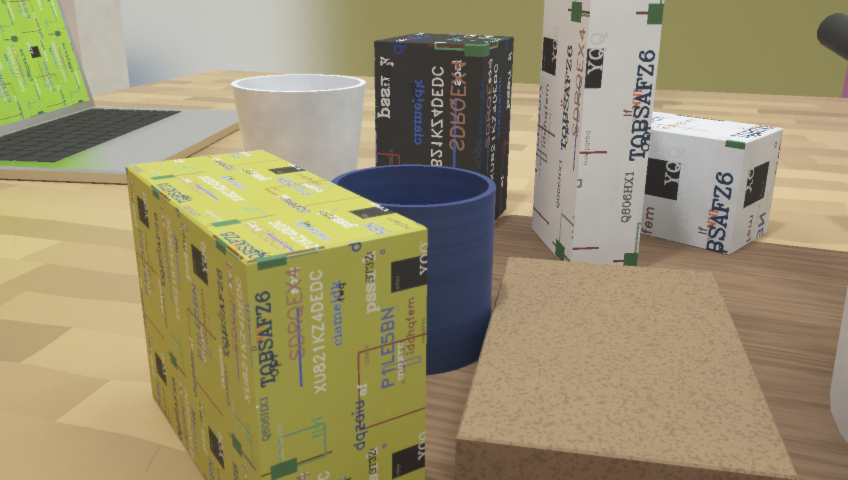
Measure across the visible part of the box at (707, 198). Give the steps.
Actual size ≈ 8.9 cm
Endpoints: (701, 248), (718, 120)
Size in pixels = sqrt((718 - 701)^2 + (248 - 120)^2) = 129 px
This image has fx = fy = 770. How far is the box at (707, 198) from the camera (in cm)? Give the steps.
Distance = focal length * actual size / size in pixels = 770 * 8.9 / 129 = 53.1 cm
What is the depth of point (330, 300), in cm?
20.9
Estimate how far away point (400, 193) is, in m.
0.385
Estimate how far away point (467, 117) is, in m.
0.491
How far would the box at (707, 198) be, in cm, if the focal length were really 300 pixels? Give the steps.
Distance = focal length * actual size / size in pixels = 300 * 8.9 / 129 = 20.7 cm
